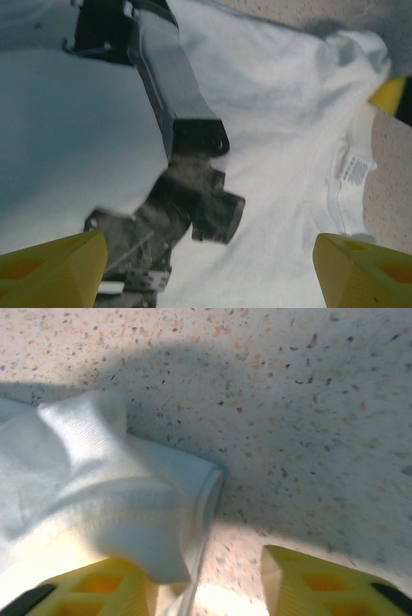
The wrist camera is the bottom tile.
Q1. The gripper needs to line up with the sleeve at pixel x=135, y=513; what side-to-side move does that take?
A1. Left: 25 mm

